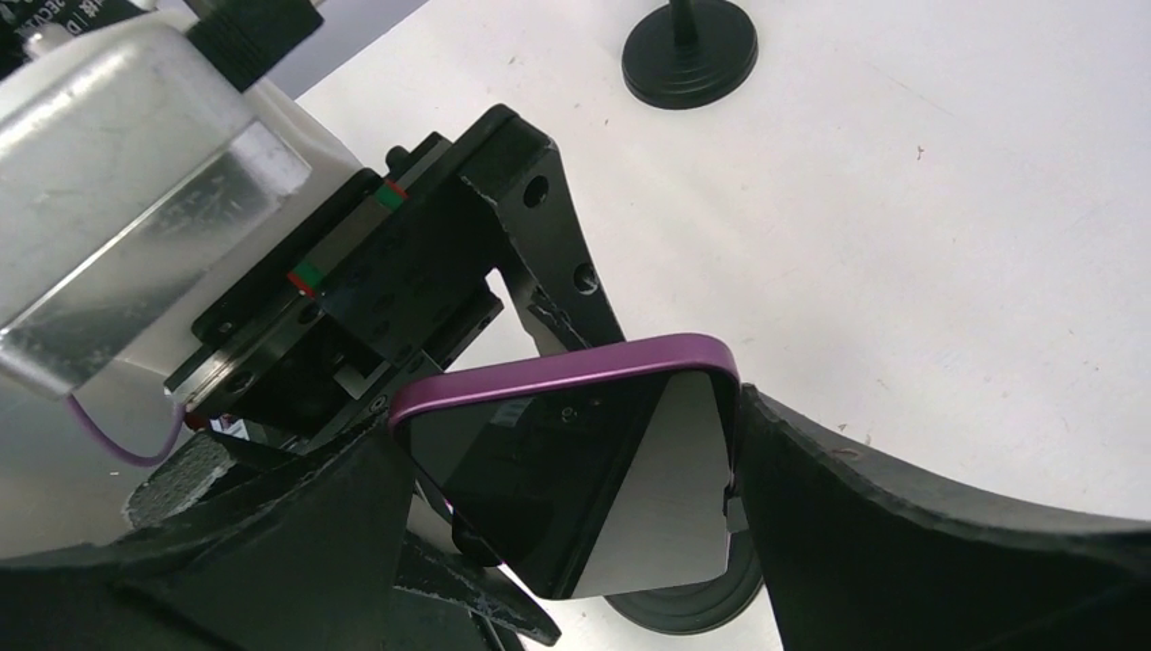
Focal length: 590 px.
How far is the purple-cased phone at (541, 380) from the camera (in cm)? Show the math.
Actual span ≈ 7.2 cm
Edge pixels: (393, 400), (731, 356)
Span in pixels = √((731 - 393)² + (400 - 356)²) = 341 px
Distance from the camera = focal length × actual span / span in pixels = 590 × 7.2 / 341 = 12.5 cm
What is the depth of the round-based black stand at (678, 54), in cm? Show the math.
Actual span ≈ 11.0 cm
Edge pixels: (623, 54), (756, 54)
Span in pixels = 756 - 623 = 133 px
Distance from the camera = focal length × actual span / span in pixels = 590 × 11.0 / 133 = 48.8 cm
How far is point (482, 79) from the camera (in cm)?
55.2
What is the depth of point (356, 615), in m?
0.10
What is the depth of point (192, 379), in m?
0.12
